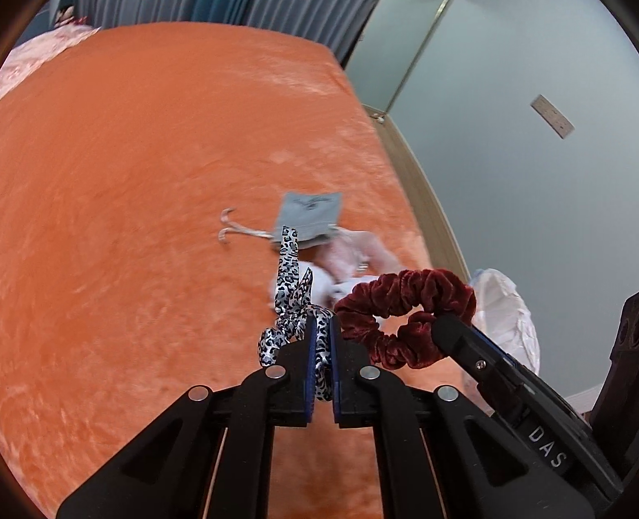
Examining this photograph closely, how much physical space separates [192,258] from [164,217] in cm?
6.2

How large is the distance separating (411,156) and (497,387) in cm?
171.6

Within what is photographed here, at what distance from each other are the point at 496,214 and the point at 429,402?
122.1cm

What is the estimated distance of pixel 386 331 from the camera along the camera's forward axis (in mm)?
264

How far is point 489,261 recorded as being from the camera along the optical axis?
985 mm

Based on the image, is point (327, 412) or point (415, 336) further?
point (327, 412)

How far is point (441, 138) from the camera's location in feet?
4.16

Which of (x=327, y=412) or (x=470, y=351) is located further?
(x=327, y=412)

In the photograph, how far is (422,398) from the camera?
69 millimetres

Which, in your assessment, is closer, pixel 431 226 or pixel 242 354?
pixel 242 354

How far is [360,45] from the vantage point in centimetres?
131.4

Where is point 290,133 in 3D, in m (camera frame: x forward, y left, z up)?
(0.391, 0.050, 0.215)

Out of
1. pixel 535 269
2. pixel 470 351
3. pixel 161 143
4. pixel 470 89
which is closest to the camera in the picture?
pixel 470 351

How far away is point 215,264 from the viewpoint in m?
0.24

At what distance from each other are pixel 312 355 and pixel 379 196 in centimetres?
34.4

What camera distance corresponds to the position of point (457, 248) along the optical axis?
1167 millimetres

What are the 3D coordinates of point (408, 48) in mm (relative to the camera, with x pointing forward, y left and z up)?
(1327, -679, 1619)

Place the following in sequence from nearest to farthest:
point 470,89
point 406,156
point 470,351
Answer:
point 470,351 → point 470,89 → point 406,156

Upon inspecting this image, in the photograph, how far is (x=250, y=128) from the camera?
1.189 ft

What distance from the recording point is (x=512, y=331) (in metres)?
0.40

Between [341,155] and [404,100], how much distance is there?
1682 millimetres

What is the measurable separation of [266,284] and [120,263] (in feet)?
0.51

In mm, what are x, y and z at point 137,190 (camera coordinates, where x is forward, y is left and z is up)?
(235, 218, 82)
